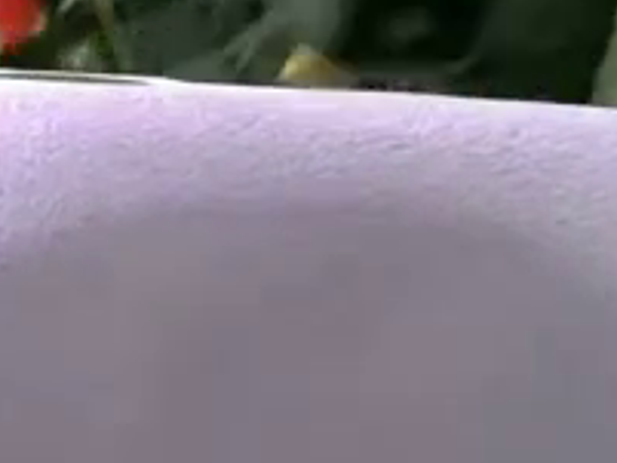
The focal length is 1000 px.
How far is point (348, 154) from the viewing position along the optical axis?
0.218 ft

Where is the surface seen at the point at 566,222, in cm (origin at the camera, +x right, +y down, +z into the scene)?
(1.6, 0.0, 6.8)

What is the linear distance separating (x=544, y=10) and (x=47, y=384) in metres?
0.22

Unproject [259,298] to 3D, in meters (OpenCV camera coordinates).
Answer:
(-0.003, 0.004, 0.064)

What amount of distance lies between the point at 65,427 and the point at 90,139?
1.9 centimetres

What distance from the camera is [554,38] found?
0.861ft

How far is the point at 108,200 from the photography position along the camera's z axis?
2.47 inches

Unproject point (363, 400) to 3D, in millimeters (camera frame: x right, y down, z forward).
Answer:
(3, 11, 65)

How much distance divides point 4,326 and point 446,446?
2.9cm

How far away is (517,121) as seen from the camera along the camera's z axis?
0.233 feet

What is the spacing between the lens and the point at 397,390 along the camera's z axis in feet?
0.21

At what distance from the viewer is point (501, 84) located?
268 millimetres

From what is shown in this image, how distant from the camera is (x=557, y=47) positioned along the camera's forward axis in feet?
0.86

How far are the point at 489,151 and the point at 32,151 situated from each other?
0.098 feet

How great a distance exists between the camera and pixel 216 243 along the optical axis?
6.3 centimetres

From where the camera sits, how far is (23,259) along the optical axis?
0.200 ft
